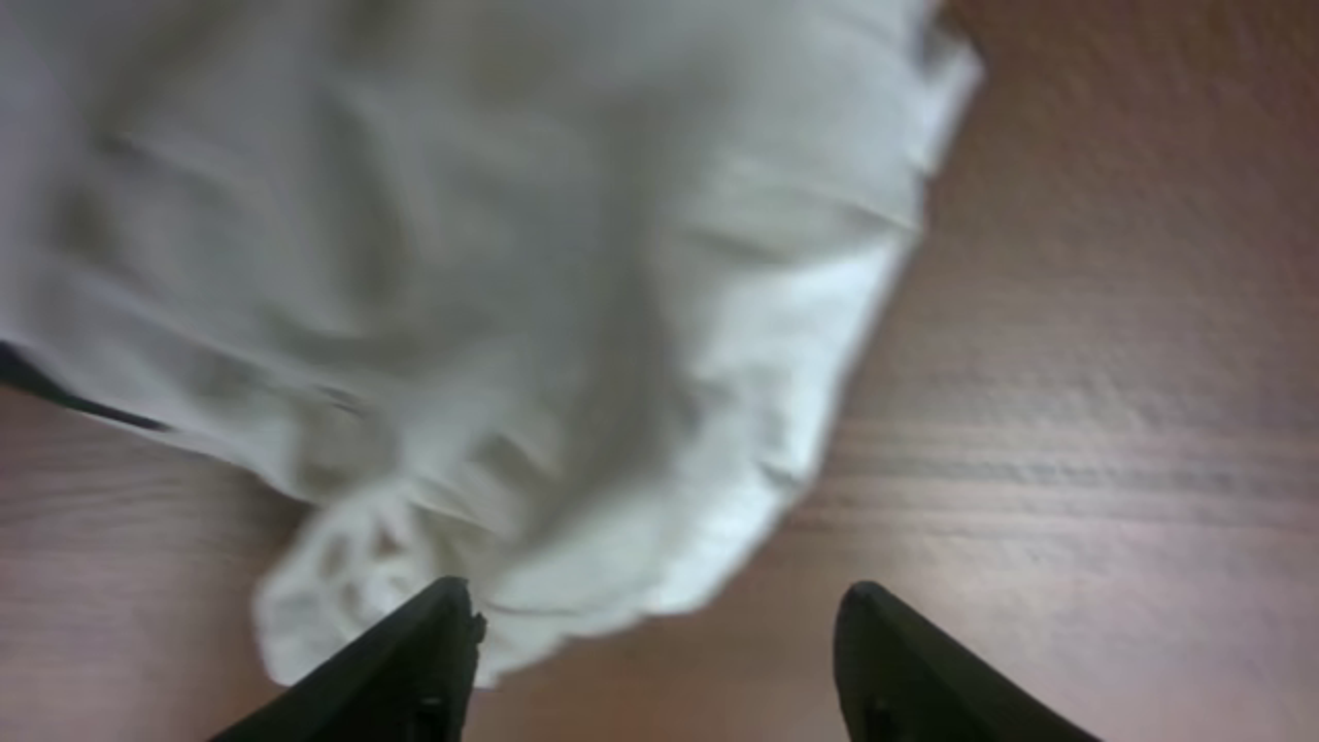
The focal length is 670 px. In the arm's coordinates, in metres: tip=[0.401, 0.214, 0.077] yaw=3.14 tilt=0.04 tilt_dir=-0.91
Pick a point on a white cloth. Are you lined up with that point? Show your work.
White cloth: at (464, 248)
Going straight down, the gripper lands at: (663, 380)
Offset right in the image ≈ -0.046 m
Offset up in the image ≈ 0.034 m
Image right, in the arm's axes = (cos(yaw), sin(yaw)) = (cos(3.14), sin(3.14)) = (-1.000, 0.002)
Image up, in the arm's axes = (-sin(yaw), cos(yaw)) = (-0.002, -1.000)
Move = offset right · image right + offset up · image up = -0.046 · (-1.000, 0.002) + 0.034 · (-0.002, -1.000) = (0.046, -0.034) m
New position = tip + move = (0.401, 0.214) + (0.046, -0.034) = (0.447, 0.180) m
Distance to move = √(0.046² + (-0.034)²) = 0.057 m
Lined up (within 0.02 m)? 0.057 ≥ 0.02, so no
